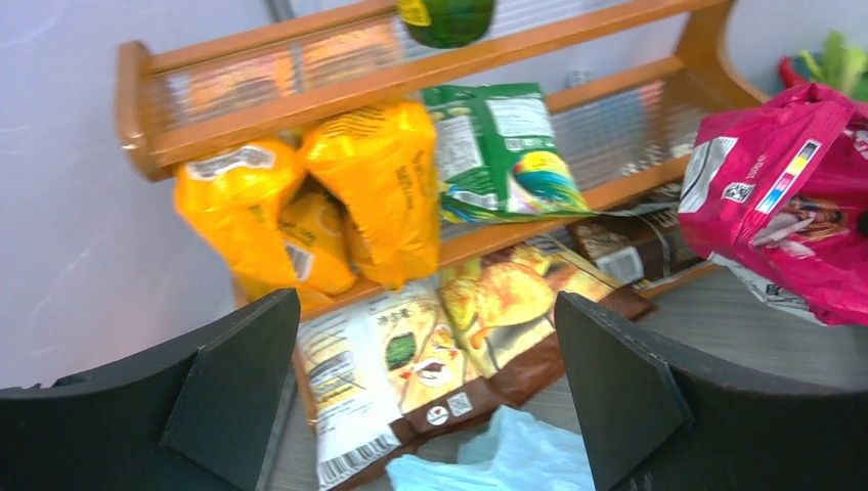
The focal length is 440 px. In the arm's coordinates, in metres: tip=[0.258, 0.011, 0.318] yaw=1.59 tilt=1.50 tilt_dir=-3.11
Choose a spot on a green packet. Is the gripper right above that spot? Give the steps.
Green packet: at (508, 183)
Going straight down, the gripper lands at: (449, 464)
Error right in the picture ≈ 0.054 m
Error up in the picture ≈ 0.173 m
Picture right, in the arm's axes = (cos(yaw), sin(yaw)) = (cos(1.59), sin(1.59)) = (-0.019, 1.000)
Picture up, in the arm's axes = (-sin(yaw), cos(yaw)) = (-1.000, -0.019)
Move = error right * picture right + error up * picture up = 0.054 * (-0.019, 1.000) + 0.173 * (-1.000, -0.019) = (-0.174, 0.051) m
Goal = tip + move = (0.258, 0.011) + (-0.174, 0.051) = (0.084, 0.062) m
Distance to move = sqrt((-0.174)^2 + 0.051^2) = 0.181 m
Lined up (within 0.02 m)? 0.181 >= 0.02, so no
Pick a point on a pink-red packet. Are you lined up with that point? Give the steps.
Pink-red packet: at (773, 207)
Going straight down, the gripper lands at: (449, 464)
Error right in the picture ≈ 0.181 m
Error up in the picture ≈ 0.081 m
Picture right, in the arm's axes = (cos(yaw), sin(yaw)) = (cos(1.59), sin(1.59)) = (-0.019, 1.000)
Picture up, in the arm's axes = (-sin(yaw), cos(yaw)) = (-1.000, -0.019)
Move = error right * picture right + error up * picture up = 0.181 * (-0.019, 1.000) + 0.081 * (-1.000, -0.019) = (-0.084, 0.179) m
Goal = tip + move = (0.258, 0.011) + (-0.084, 0.179) = (0.174, 0.190) m
Distance to move = sqrt((-0.084)^2 + 0.179^2) = 0.198 m
Lined up (within 0.02 m)? 0.198 >= 0.02, so no
